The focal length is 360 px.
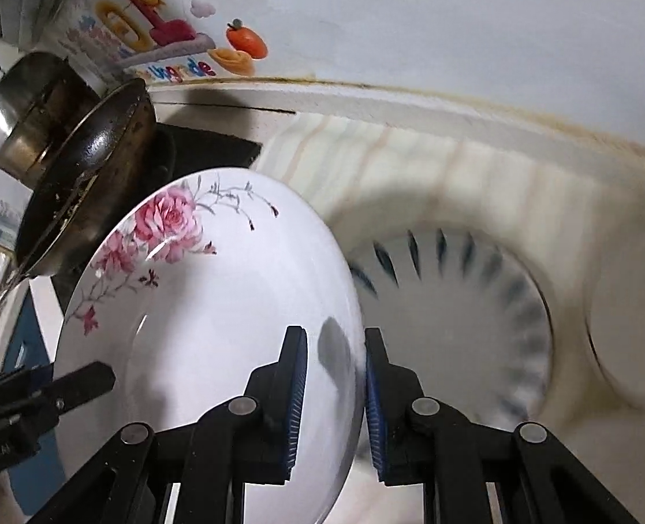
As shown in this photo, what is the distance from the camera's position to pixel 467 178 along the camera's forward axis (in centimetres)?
28.3

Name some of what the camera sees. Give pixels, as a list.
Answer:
- steel pot (22,114)

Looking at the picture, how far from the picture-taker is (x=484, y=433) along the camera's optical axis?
6.9cm

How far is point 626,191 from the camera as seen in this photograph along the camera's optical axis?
20.6 cm

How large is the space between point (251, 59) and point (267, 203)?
0.316 metres

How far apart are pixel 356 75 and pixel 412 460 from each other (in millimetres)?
334

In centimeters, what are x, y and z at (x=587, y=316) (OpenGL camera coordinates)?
(18.8, -4.1, -20.1)

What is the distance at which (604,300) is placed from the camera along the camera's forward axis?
198 millimetres

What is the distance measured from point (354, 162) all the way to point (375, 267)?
0.117 metres

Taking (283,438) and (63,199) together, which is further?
(63,199)

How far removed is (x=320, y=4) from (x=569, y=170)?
249 mm

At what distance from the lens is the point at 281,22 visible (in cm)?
28.6

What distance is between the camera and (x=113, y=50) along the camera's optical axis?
530mm

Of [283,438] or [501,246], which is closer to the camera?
[283,438]

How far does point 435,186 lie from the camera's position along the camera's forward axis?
0.965ft

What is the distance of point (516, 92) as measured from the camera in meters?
0.220

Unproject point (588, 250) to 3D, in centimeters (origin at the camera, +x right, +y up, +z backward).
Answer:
(20.0, 0.6, -21.5)

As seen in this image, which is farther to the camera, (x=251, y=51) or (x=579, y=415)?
(x=251, y=51)
